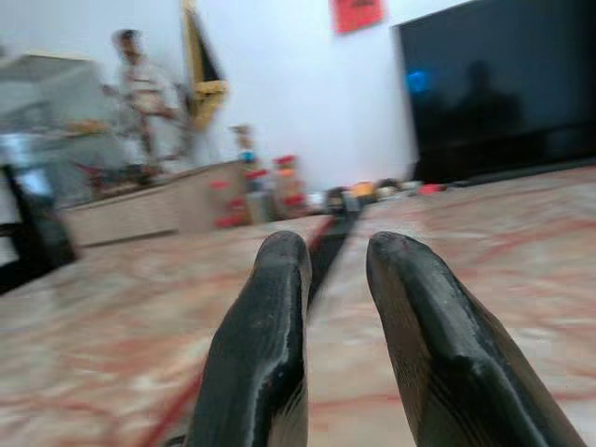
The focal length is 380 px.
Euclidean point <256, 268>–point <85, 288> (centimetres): 99.3
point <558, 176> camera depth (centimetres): 90.8
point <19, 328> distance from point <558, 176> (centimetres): 128.1
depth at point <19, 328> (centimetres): 79.1
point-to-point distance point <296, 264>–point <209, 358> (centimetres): 2.6
